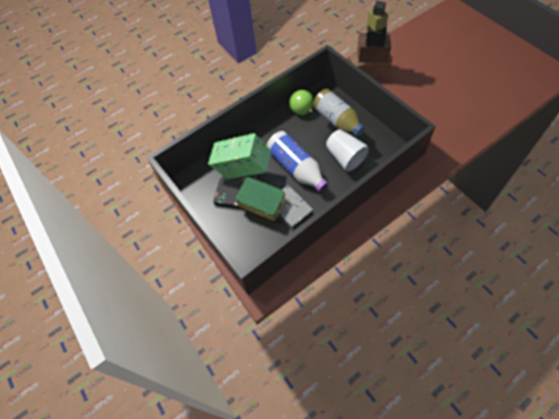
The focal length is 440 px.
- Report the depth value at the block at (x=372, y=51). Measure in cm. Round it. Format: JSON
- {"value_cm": 120}
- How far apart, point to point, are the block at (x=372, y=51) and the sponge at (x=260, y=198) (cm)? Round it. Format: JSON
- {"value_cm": 54}
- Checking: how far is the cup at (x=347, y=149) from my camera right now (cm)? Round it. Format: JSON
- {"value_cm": 109}
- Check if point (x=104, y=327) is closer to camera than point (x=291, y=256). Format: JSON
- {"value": true}
